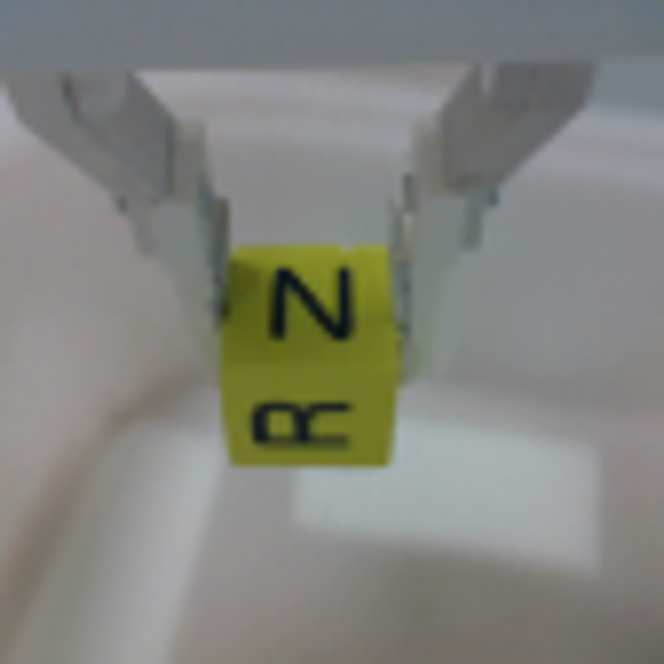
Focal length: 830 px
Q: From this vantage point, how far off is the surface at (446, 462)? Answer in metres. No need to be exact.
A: 0.26 metres
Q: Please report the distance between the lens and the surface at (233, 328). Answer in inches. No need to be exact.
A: 7 inches
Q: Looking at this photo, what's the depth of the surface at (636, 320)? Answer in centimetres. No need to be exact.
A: 25 centimetres
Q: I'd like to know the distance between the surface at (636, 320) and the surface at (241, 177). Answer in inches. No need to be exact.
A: 5 inches
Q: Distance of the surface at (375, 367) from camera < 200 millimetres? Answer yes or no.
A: yes
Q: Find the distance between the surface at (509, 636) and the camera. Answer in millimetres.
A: 242 millimetres
